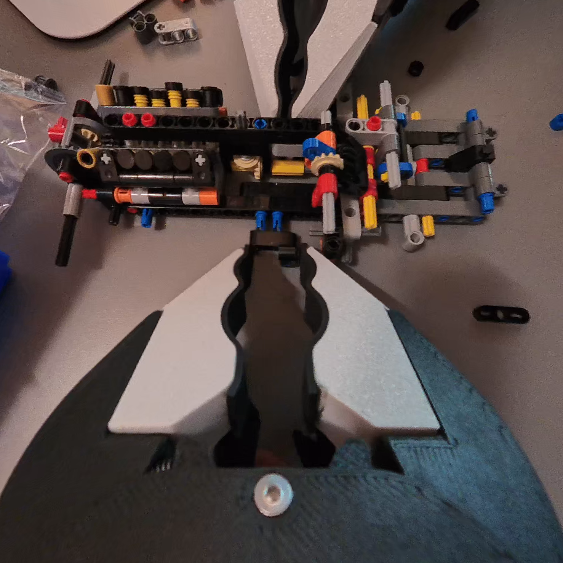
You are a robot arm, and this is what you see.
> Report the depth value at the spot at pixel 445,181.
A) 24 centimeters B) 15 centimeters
B)
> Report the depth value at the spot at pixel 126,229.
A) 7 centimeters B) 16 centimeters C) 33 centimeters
B)
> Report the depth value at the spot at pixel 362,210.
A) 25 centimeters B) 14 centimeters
B)
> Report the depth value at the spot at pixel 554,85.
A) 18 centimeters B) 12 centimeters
A)
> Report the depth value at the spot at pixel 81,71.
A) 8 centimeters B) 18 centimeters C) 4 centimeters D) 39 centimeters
B)
